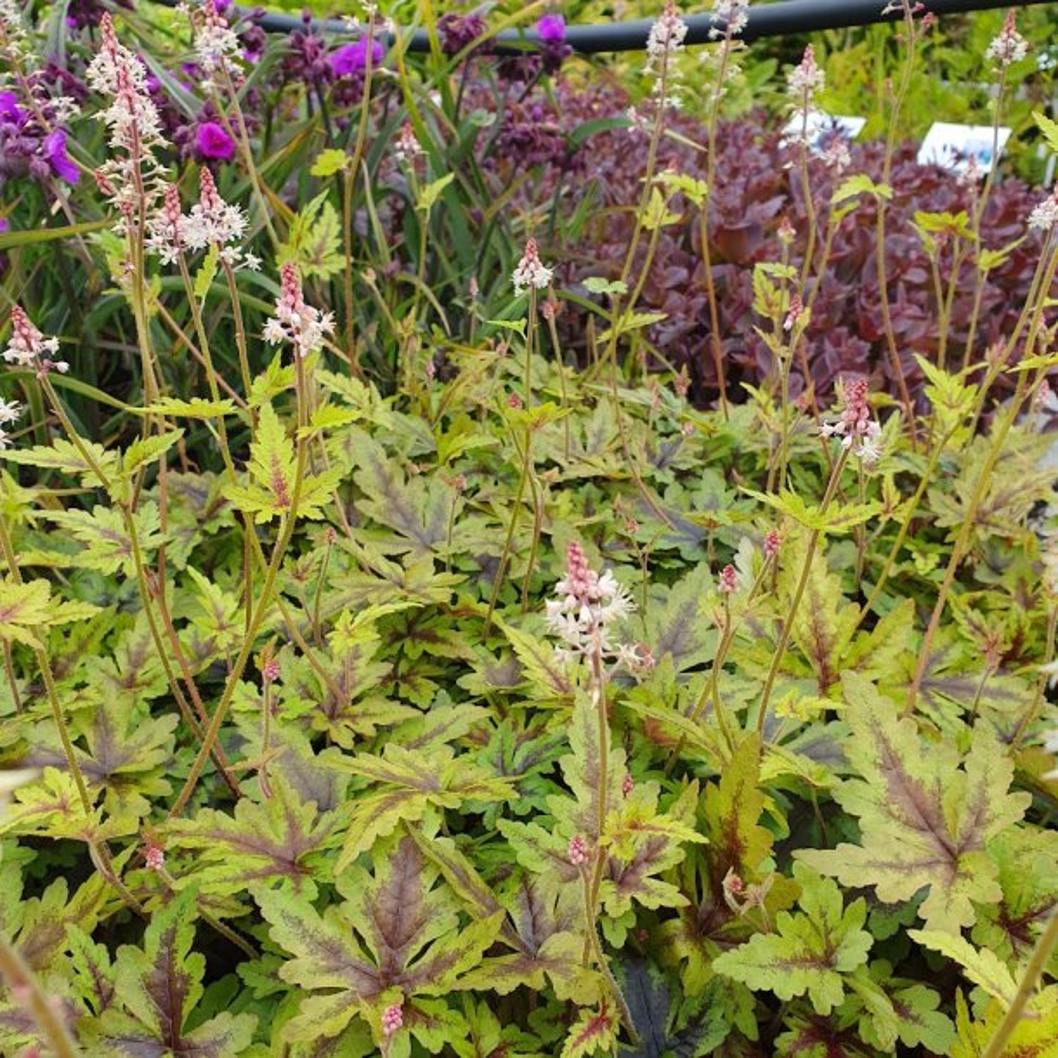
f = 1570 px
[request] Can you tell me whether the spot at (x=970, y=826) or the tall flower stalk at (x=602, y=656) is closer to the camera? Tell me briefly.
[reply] I'd say the tall flower stalk at (x=602, y=656).
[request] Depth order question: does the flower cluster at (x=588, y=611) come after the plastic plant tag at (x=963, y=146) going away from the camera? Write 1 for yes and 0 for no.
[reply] 0
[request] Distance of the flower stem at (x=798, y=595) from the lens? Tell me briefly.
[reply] Looks like 795 mm.
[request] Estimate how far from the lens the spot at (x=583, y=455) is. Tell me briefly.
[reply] I'd estimate 1124 mm.
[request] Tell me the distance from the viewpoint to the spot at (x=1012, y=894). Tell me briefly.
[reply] Its depth is about 770 mm.
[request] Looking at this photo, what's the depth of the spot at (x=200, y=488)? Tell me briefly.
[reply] Somewhere near 1078 mm.
